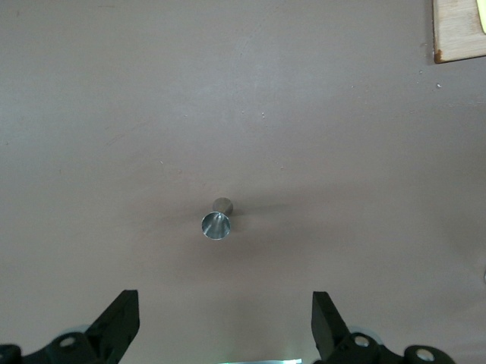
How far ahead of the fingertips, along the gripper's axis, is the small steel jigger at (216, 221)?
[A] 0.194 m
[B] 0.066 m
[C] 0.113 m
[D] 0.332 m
[D] 0.332 m
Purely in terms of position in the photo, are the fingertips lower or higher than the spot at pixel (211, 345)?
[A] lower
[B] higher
[B] higher
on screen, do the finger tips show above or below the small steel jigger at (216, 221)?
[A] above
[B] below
[B] below
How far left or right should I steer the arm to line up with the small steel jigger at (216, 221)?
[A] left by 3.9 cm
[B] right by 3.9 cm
[A] left by 3.9 cm
